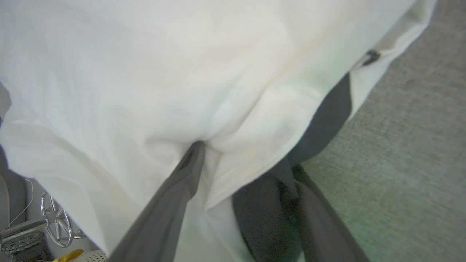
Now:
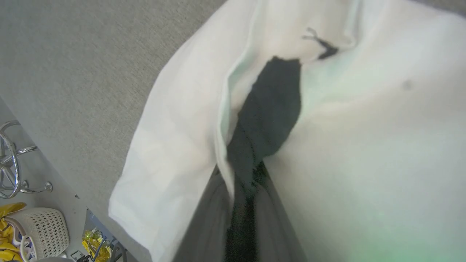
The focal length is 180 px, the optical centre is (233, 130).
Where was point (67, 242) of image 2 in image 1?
out of view
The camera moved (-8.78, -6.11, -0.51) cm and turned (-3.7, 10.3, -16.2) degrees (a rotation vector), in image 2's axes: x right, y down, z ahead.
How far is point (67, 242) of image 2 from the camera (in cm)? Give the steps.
In image 1: out of view, so can't triangulate
Depth ~ 91.4 cm
